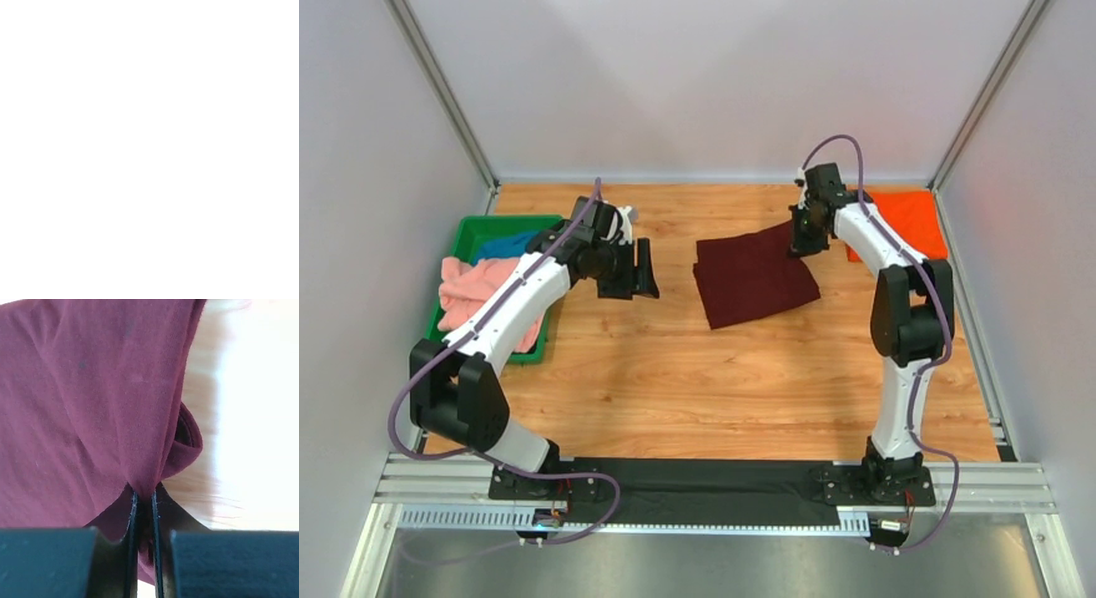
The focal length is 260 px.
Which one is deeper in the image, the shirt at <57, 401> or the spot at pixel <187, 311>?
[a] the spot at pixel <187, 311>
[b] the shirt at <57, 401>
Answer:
[b] the shirt at <57, 401>
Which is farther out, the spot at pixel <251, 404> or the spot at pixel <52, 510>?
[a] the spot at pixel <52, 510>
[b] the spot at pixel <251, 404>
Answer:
[a] the spot at pixel <52, 510>
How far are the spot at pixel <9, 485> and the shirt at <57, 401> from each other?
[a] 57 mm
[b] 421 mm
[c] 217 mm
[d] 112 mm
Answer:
[d] 112 mm
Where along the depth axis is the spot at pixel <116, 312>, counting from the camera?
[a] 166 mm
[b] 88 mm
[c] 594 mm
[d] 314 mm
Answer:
[a] 166 mm
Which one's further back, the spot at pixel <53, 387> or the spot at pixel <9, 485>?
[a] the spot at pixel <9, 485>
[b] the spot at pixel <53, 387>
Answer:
[a] the spot at pixel <9, 485>
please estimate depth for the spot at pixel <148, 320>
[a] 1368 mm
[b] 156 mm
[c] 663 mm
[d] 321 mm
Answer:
[b] 156 mm
